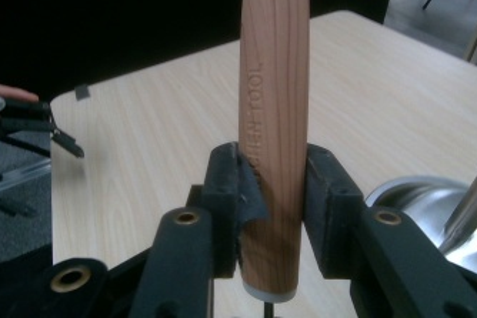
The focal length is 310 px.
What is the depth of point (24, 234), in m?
1.151
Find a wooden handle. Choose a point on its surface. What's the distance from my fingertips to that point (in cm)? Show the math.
Where the fingertips would meet: pixel (263, 164), depth ≈ 11.2 cm
Wooden handle: pixel (273, 110), depth ≈ 8.7 cm
Ahead = object depth − fingertip depth = 8.7 − 11.2 = -2.5 cm
Right of the fingertips ≈ 0.1 cm
Down from the fingertips ≈ -1.7 cm
Straight-line distance = √(ahead² + right² + down²) = √((-2.5)² + 0.1² + (-1.7)²) = 3.0 cm
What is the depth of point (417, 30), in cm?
204.9
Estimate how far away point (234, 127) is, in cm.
40.2
